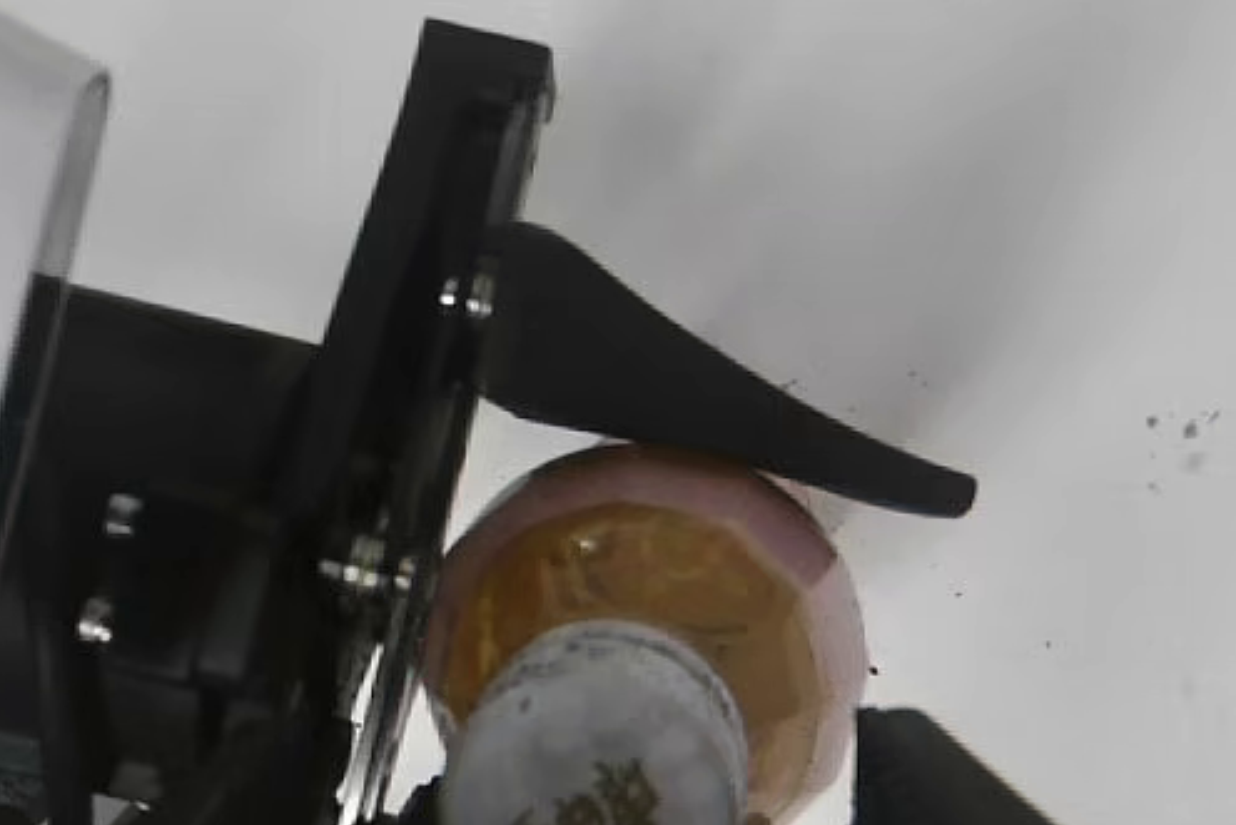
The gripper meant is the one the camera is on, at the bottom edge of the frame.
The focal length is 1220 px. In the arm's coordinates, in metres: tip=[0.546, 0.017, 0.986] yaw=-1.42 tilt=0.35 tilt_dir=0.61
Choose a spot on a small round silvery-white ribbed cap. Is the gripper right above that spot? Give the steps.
Small round silvery-white ribbed cap: at (596, 783)
Where the gripper would land: (582, 809)
Offset right in the picture ≈ 0.003 m
Offset up in the picture ≈ 0.006 m
Picture right, in the arm's axes = (cos(yaw), sin(yaw)) = (cos(-1.42), sin(-1.42)) = (0.150, -0.989)
Picture up, in the arm's axes = (-sin(yaw), cos(yaw)) = (0.989, 0.150)
Move = offset right × picture right + offset up × picture up = 0.003 × (0.150, -0.989) + 0.006 × (0.989, 0.150) = (0.006, -0.002) m
Target = tip + move = (0.546, 0.017) + (0.006, -0.002) = (0.552, 0.015) m
Distance to move = √(0.006² + (-0.002)²) = 0.006 m
Lined up (within 0.02 m)? 0.006 < 0.02, so yes
